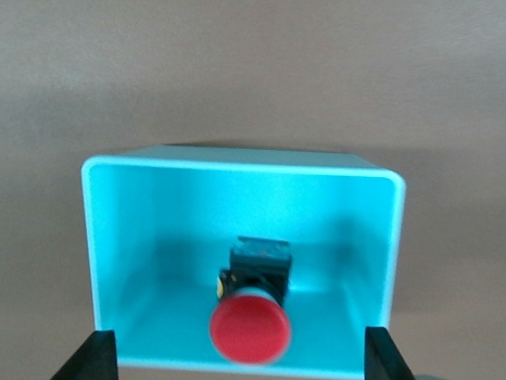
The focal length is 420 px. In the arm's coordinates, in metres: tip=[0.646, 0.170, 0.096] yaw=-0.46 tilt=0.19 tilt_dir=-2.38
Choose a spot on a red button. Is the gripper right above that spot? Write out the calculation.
Red button: pixel (250, 328)
Where the gripper would land: (251, 293)
Offset right in the picture ≈ -0.001 m
Offset up in the picture ≈ -0.016 m
Picture right, in the arm's axes = (cos(yaw), sin(yaw)) = (cos(-0.46), sin(-0.46)) = (0.896, -0.444)
Picture up, in the arm's axes = (-sin(yaw), cos(yaw)) = (0.444, 0.896)
Move = offset right × picture right + offset up × picture up = -0.001 × (0.896, -0.444) + (-0.016) × (0.444, 0.896) = (-0.008, -0.014) m
Goal = tip + move = (0.646, 0.170) + (-0.008, -0.014) = (0.638, 0.156) m
Length of the move = √((-0.008)² + (-0.014)²) = 0.016 m
Lined up (within 0.02 m)? 0.016 < 0.02, so yes
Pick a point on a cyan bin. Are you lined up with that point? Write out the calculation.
Cyan bin: pixel (244, 166)
Where the gripper would land: (251, 293)
Offset right in the picture ≈ -0.003 m
Offset up in the picture ≈ 0.058 m
Picture right, in the arm's axes = (cos(yaw), sin(yaw)) = (cos(-0.46), sin(-0.46)) = (0.896, -0.444)
Picture up, in the arm's axes = (-sin(yaw), cos(yaw)) = (0.444, 0.896)
Move = offset right × picture right + offset up × picture up = -0.003 × (0.896, -0.444) + 0.058 × (0.444, 0.896) = (0.023, 0.053) m
Goal = tip + move = (0.646, 0.170) + (0.023, 0.053) = (0.669, 0.223) m
Length of the move = √(0.023² + 0.053²) = 0.058 m
Lined up (within 0.02 m)? 0.058 ≥ 0.02, so no
